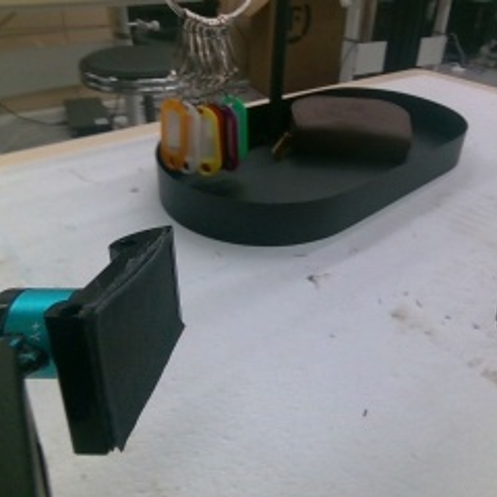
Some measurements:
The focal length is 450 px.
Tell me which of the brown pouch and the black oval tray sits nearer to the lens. the black oval tray
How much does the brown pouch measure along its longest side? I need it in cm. about 10.1 centimeters
